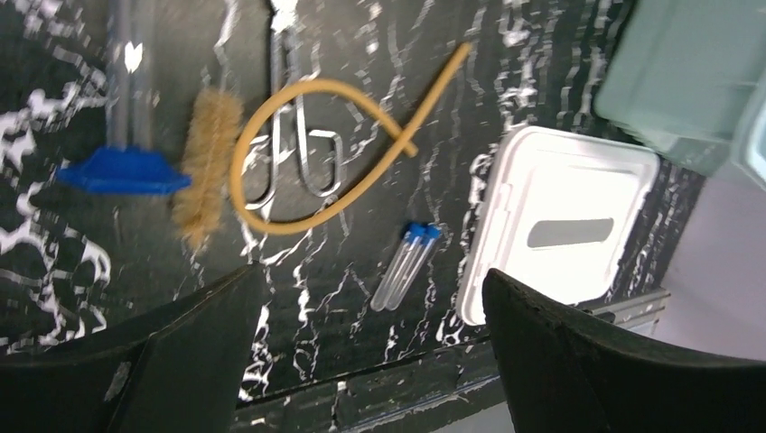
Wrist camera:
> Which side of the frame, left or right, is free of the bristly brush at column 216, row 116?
Right
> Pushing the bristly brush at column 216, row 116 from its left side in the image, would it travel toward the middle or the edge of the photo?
The middle
